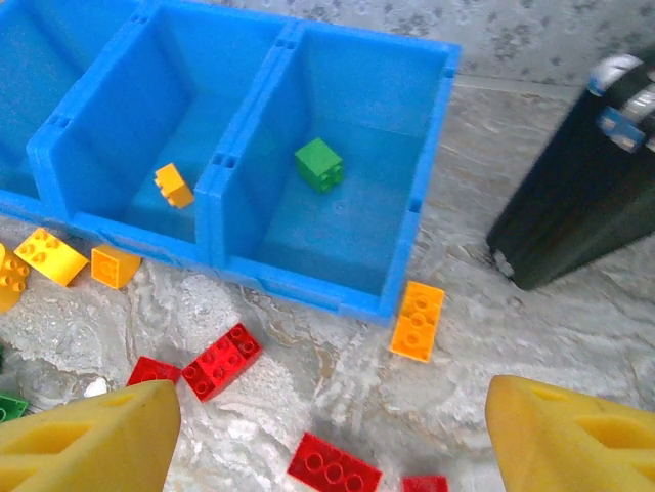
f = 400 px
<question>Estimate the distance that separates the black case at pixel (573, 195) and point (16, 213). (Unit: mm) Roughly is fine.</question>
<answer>about 470 millimetres</answer>
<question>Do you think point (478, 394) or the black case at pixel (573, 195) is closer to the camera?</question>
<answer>the black case at pixel (573, 195)</answer>
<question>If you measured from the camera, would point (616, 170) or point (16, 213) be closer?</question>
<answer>point (616, 170)</answer>
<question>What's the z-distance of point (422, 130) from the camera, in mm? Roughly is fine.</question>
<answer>about 431 millimetres</answer>
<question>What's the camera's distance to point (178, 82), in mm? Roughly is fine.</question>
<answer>about 453 millimetres</answer>
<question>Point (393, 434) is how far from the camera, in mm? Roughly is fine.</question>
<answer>about 318 millimetres</answer>
